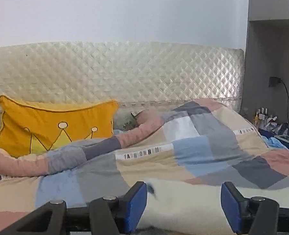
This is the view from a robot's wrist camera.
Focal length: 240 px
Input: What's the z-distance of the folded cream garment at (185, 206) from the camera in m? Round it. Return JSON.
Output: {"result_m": 0.6}
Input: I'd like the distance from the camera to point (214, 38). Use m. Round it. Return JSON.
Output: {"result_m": 1.6}
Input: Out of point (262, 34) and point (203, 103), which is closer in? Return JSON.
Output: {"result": "point (203, 103)"}
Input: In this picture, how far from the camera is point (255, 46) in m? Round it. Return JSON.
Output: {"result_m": 1.6}
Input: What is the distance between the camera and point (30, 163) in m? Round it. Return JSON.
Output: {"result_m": 0.9}
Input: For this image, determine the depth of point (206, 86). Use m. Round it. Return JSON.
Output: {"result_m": 1.6}
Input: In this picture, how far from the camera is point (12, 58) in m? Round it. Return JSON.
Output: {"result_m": 1.2}
